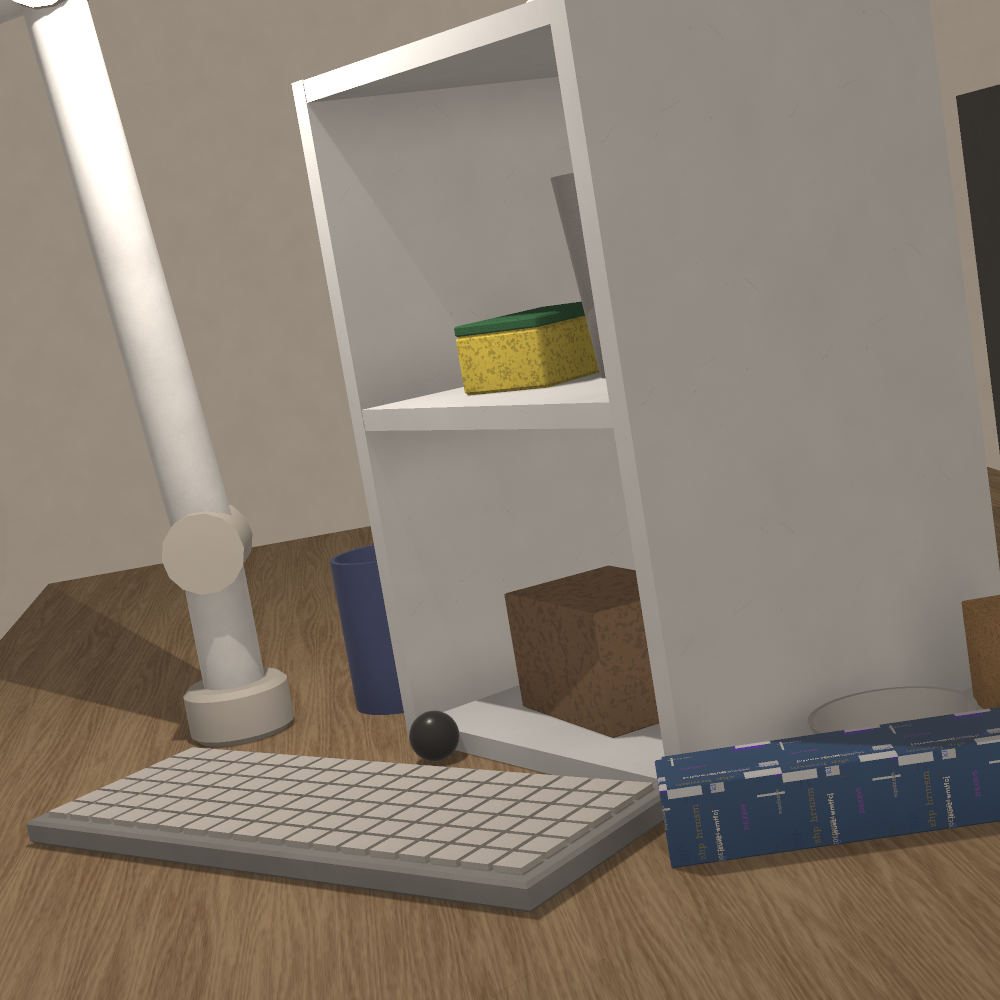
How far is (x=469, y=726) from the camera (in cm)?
102.8

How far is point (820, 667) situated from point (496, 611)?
248 millimetres

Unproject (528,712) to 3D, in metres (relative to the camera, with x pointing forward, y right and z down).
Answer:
(1.036, 0.017, 0.127)

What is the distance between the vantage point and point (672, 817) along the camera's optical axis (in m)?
0.786

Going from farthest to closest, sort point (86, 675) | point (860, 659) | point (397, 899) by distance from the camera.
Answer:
point (86, 675)
point (860, 659)
point (397, 899)

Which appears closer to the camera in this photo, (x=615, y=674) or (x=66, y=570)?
(x=615, y=674)

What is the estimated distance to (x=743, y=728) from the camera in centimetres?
88.0

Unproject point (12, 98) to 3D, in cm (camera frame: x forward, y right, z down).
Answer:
(338.0, -95.3, -78.5)

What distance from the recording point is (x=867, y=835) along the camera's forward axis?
78.4cm

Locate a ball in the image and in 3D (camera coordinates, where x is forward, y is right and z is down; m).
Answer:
(434, 735), at (1.000, -0.038, 0.136)

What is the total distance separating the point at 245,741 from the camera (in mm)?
1124

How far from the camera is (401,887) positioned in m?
0.808

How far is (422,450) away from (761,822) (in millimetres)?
363

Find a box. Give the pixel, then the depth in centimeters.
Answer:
[584, 651], 96.3 centimeters

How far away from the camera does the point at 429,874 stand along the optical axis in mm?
796

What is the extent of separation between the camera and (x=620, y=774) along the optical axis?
0.901 metres

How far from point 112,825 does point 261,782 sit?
0.276 ft

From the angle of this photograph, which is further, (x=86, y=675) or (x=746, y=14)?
(x=86, y=675)

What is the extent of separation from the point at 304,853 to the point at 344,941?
8.7 centimetres
